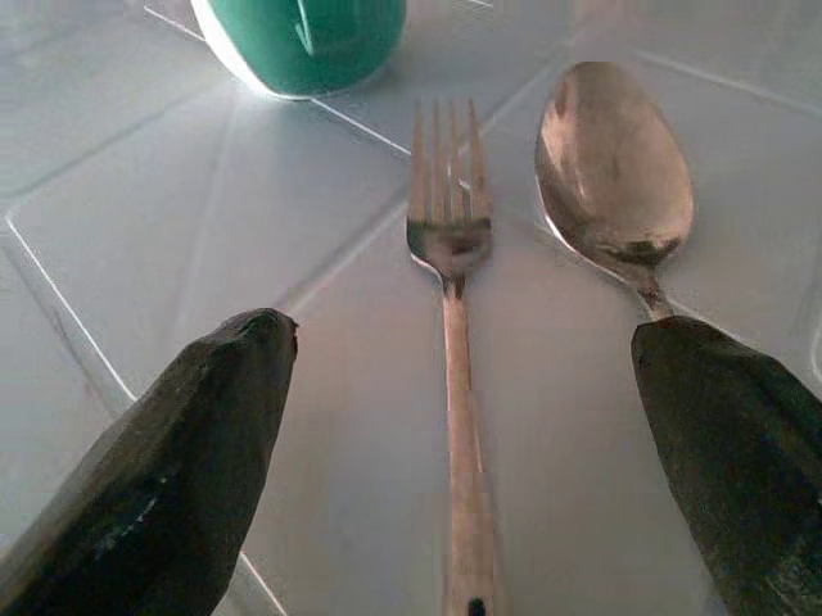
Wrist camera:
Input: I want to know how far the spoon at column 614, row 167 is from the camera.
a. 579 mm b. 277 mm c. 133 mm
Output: c. 133 mm
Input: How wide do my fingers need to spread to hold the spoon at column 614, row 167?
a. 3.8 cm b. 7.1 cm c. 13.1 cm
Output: a. 3.8 cm
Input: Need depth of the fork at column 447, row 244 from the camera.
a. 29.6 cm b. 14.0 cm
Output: b. 14.0 cm
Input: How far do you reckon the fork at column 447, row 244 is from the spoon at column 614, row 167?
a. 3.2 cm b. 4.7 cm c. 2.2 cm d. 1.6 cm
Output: b. 4.7 cm
